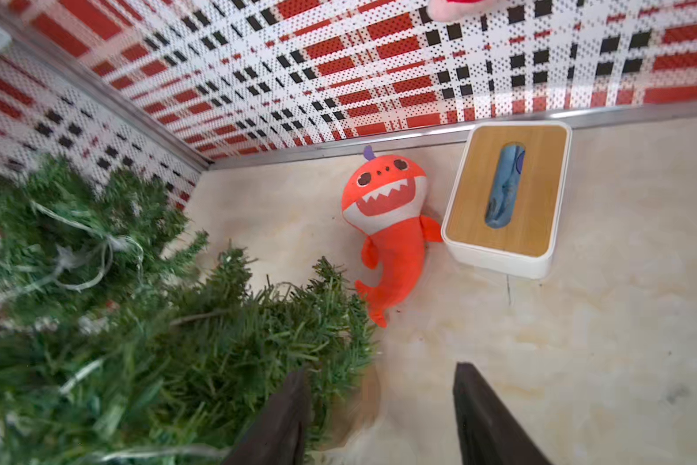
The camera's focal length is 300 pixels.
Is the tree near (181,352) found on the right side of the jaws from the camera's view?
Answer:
no
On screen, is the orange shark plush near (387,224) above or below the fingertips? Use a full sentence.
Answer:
In the photo, the orange shark plush near (387,224) is above the fingertips.
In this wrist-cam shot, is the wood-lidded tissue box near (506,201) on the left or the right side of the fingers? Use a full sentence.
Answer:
Aligning the TCP with the wood-lidded tissue box near (506,201) requires a shift to the right.
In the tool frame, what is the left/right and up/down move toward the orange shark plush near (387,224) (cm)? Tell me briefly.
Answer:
Shift 1 cm to the right and 9 cm down.
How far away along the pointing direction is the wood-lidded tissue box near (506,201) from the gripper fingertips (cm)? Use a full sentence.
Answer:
The remaining forward travel before the fingers are even with the wood-lidded tissue box near (506,201) is 27 cm.
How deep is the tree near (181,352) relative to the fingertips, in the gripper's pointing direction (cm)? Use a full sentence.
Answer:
Along where the gripper points, the separation between its tips and the tree near (181,352) is 6 cm.
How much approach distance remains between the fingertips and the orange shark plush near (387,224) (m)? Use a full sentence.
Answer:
The forward distance from the fingertips along the tool axis to the orange shark plush near (387,224) is 0.29 m.
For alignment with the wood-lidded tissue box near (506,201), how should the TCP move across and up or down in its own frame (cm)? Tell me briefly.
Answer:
Move 15 cm to the right and 5 cm down.
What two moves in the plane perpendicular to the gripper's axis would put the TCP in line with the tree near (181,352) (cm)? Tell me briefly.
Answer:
Move 12 cm to the left and 5 cm down.
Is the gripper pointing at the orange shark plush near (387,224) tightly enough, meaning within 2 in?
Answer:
no
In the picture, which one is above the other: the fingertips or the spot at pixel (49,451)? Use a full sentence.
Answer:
In the picture, the fingertips are above the spot at pixel (49,451).
